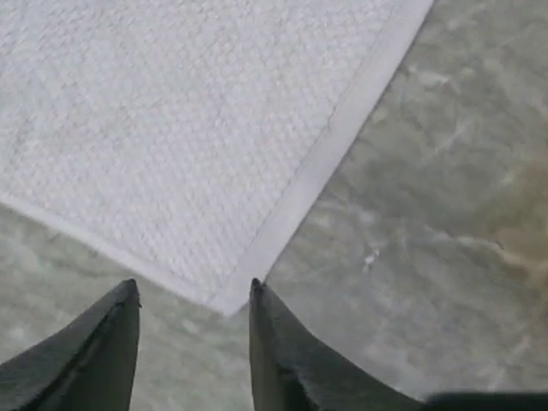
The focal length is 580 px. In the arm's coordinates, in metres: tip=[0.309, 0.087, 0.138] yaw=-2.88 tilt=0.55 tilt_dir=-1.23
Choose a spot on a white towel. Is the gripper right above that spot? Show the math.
White towel: at (147, 59)
Going straight down, the gripper lands at: (216, 179)
Error right in the picture ≈ -0.029 m
Error up in the picture ≈ 0.053 m
Picture right, in the arm's axes = (cos(yaw), sin(yaw)) = (cos(-2.88), sin(-2.88)) = (-0.966, -0.259)
Picture up, in the arm's axes = (-sin(yaw), cos(yaw)) = (0.259, -0.966)
Move = error right × picture right + error up × picture up = -0.029 × (-0.966, -0.259) + 0.053 × (0.259, -0.966) = (0.042, -0.044) m
Goal = tip + move = (0.309, 0.087) + (0.042, -0.044) = (0.351, 0.043) m
Length of the move = √(0.042² + (-0.044)²) = 0.061 m
Lined up (within 0.02 m)? 0.061 ≥ 0.02, so no
